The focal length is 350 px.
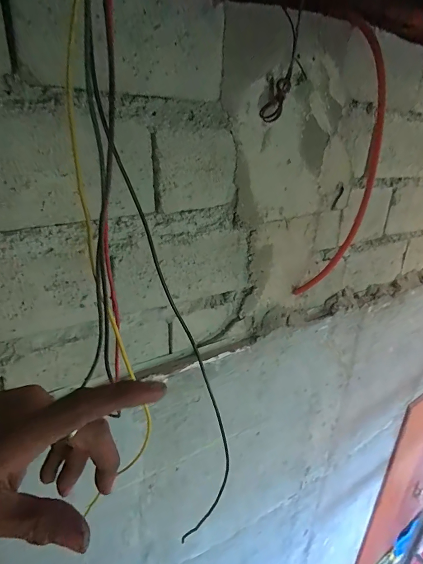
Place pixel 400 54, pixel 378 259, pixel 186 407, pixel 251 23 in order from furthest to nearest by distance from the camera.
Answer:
pixel 378 259
pixel 400 54
pixel 186 407
pixel 251 23

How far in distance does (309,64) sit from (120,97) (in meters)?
0.529

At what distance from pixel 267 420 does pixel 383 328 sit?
682 millimetres

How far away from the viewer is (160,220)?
32.93 inches

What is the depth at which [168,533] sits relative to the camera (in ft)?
3.865

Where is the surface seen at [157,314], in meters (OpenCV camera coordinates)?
(-0.143, 0.087, 0.912)

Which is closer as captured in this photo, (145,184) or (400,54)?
(145,184)

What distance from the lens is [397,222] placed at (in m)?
1.425

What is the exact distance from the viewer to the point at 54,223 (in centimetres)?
71.1

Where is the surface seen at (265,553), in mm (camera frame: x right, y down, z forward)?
(262, 1317, 1674)

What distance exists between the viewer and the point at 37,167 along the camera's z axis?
0.659 meters

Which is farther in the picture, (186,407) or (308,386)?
(308,386)

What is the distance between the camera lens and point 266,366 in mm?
1181

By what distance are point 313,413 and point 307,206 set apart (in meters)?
0.866

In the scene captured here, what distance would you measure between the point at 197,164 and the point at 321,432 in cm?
129.9

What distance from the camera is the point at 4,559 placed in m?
0.882

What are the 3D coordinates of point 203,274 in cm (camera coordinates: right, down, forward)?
(-2.3, -2.0, 94.8)

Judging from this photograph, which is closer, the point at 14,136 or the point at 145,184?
the point at 14,136

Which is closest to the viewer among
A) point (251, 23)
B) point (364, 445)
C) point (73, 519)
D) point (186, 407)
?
point (73, 519)

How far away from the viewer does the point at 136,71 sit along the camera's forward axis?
0.727m

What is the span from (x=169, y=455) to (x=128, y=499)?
0.173 metres

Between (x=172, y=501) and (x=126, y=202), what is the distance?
0.963 meters

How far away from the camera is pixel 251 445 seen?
4.255ft
